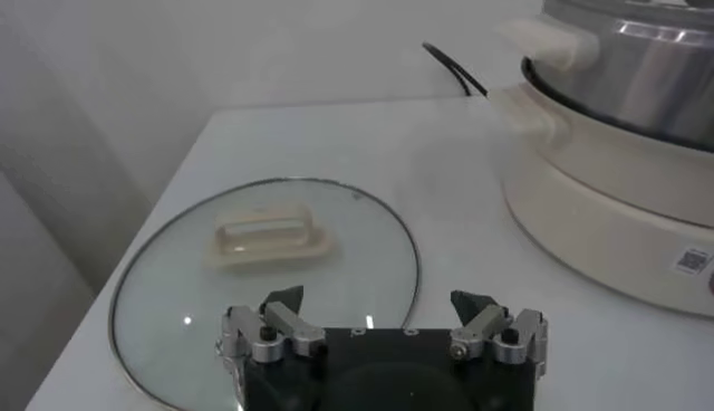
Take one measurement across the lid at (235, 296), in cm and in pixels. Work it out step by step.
Real size ≈ 28.4 cm
Edge pixels: (116, 357), (397, 215)
Size in the image = √((397 - 116)² + (357 - 215)²) = 315 px
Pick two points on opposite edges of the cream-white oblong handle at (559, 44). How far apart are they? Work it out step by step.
Real size ≈ 7.6 cm
Edge pixels: (504, 24), (596, 59)
Size in the image = √((596 - 504)² + (59 - 24)²) = 98 px
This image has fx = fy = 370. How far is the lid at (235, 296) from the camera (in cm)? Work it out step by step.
Distance from the camera = focal length · real size / size in the image = 370 · 28.4 / 315 = 33.4 cm
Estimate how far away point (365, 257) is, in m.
0.36
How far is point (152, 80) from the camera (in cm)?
60.6
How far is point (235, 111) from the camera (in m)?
0.64
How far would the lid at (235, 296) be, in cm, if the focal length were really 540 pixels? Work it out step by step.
Distance from the camera = focal length · real size / size in the image = 540 · 28.4 / 315 = 48.7 cm
